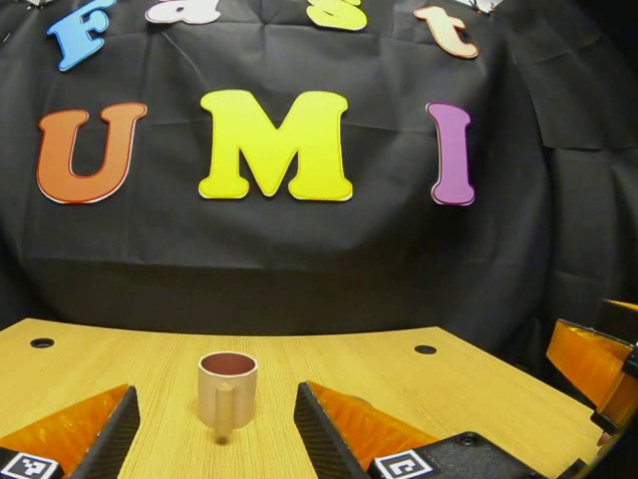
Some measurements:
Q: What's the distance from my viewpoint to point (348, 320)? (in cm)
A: Somewhere near 71.9 centimetres.
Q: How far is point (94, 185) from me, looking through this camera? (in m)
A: 0.555 metres from the camera.
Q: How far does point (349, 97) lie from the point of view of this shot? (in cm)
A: Looks like 69.8 centimetres.
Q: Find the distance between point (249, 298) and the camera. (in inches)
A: Maybe 25.6 inches.
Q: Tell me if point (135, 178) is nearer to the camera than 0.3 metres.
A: No
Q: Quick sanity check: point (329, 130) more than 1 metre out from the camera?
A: No
